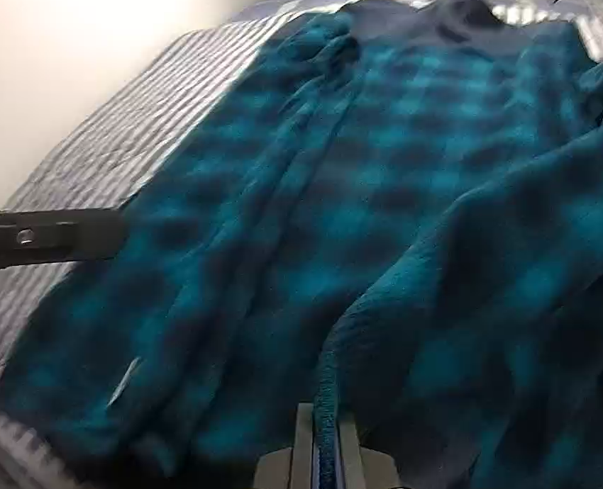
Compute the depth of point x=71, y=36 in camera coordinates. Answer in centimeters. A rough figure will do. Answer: 59 centimeters
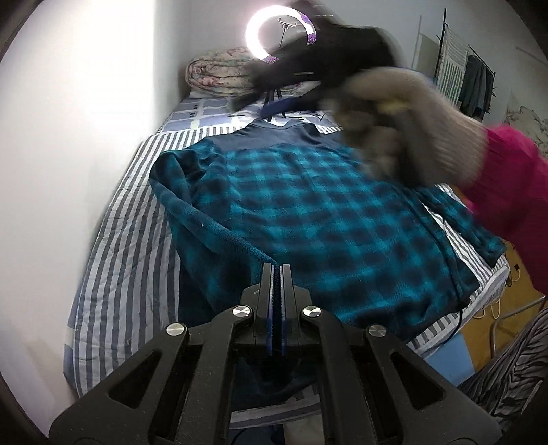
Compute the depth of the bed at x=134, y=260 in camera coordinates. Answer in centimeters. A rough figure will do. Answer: 27 centimeters
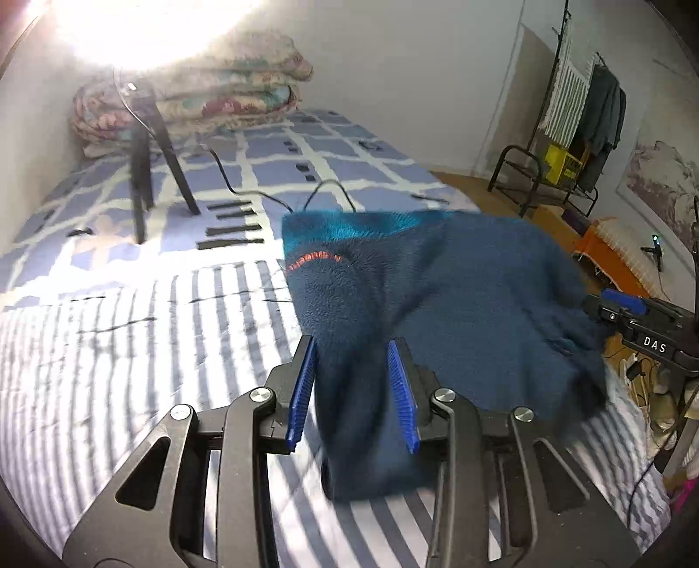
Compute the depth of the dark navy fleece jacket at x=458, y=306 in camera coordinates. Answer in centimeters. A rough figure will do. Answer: 17 centimeters
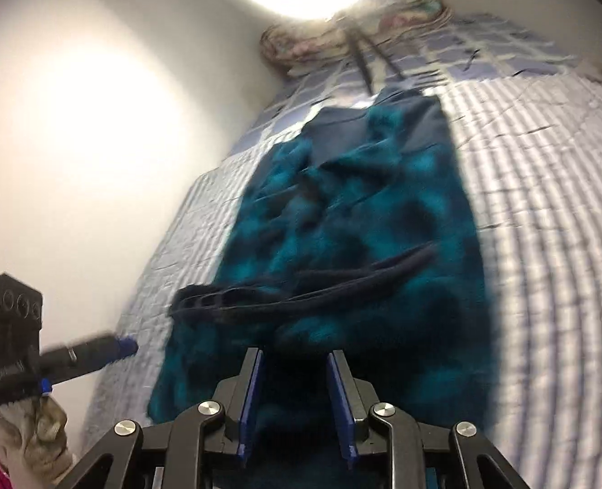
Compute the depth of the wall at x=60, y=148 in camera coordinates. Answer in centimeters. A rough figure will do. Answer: 40 centimeters
